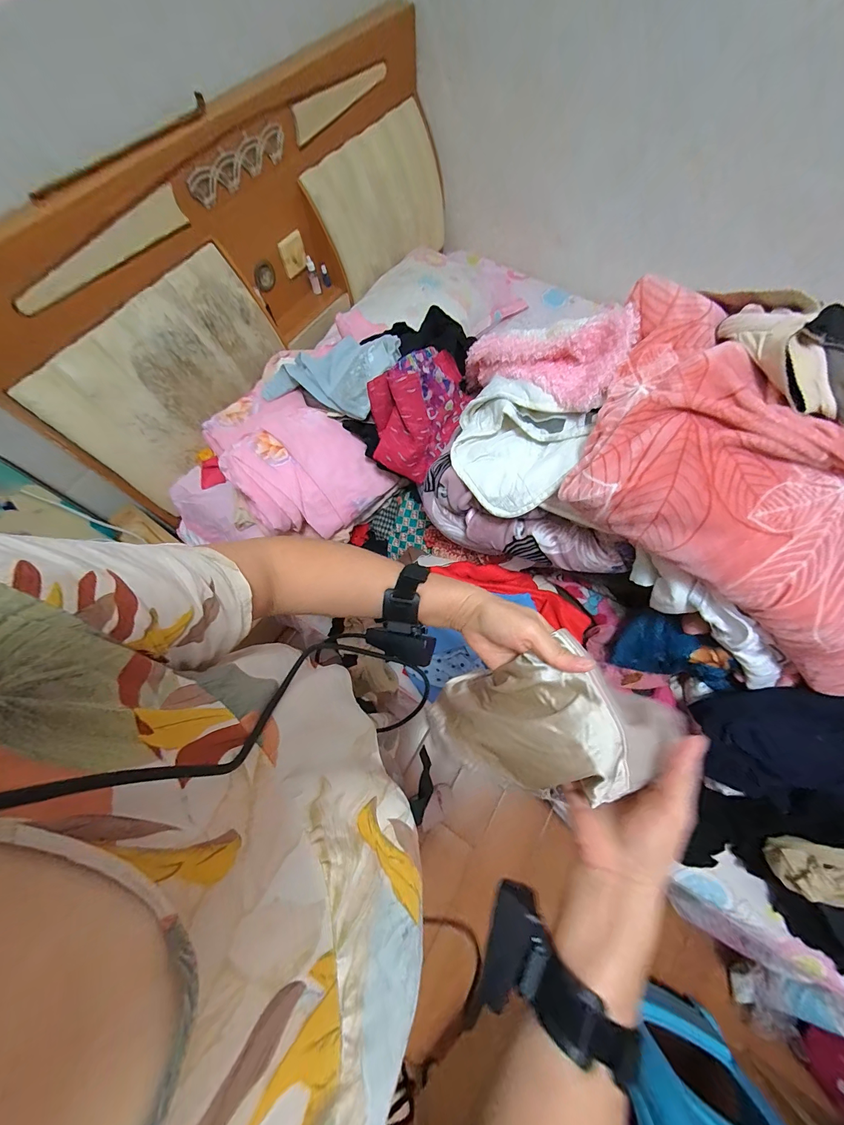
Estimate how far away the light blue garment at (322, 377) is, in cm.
75.7
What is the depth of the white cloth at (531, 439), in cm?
55.1
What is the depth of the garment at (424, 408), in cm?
70.3
